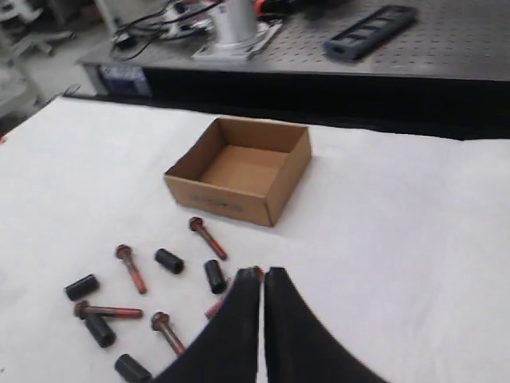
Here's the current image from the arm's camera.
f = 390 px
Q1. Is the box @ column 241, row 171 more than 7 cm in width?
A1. yes

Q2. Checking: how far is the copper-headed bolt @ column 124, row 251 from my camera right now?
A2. 46.3 cm

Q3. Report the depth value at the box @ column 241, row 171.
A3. 53.5 cm

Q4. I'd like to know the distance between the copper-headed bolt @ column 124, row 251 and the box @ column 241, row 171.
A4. 18.1 cm

